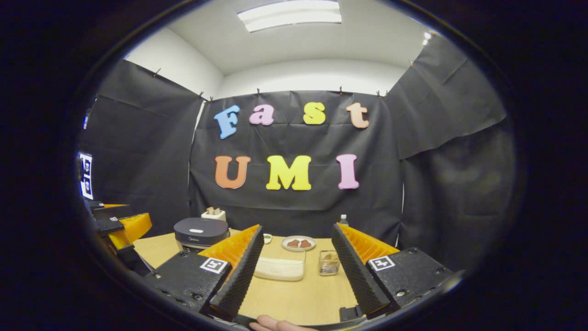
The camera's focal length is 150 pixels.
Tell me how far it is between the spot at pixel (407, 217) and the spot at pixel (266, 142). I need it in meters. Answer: 1.38
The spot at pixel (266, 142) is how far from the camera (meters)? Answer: 1.24
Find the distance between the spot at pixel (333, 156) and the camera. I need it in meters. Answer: 1.18
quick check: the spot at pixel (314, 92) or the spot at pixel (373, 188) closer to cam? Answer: spot at pixel (373, 188)
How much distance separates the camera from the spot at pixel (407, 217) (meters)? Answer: 0.84
